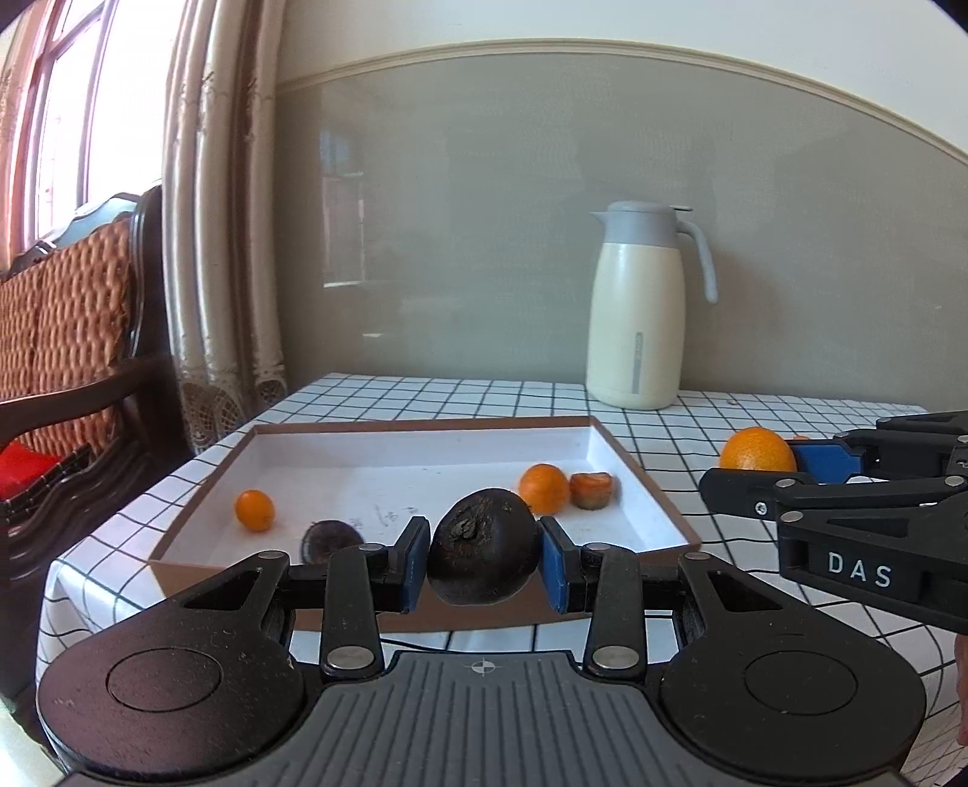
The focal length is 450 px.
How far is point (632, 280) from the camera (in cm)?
53.0
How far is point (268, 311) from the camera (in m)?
0.688
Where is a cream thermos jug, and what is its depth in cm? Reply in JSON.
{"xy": [636, 326], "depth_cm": 54.0}
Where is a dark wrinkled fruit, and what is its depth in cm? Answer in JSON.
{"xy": [327, 536], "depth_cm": 26.7}
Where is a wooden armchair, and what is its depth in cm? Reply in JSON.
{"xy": [112, 444], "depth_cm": 62.3}
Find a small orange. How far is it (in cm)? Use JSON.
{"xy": [542, 487], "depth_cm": 33.5}
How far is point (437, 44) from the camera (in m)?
0.566
